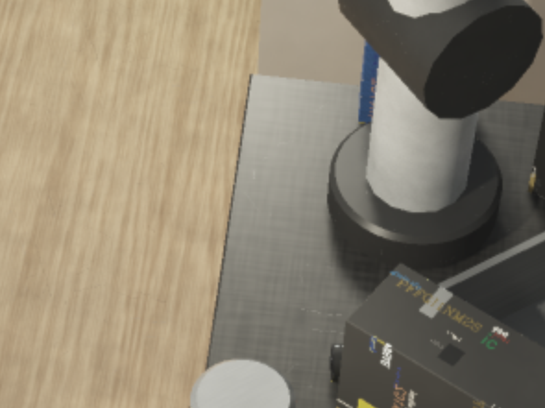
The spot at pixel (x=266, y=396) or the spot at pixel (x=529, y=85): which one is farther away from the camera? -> The spot at pixel (x=529, y=85) is farther.
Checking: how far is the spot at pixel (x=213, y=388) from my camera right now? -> Somewhere near 1.34 m.
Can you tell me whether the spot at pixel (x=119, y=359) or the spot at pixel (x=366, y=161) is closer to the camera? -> Pretty sure it's the spot at pixel (x=366, y=161).
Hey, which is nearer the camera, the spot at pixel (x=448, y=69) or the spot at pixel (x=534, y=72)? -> That's the spot at pixel (x=448, y=69).
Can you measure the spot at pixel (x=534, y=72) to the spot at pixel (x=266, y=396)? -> That's roughly 0.74 m.
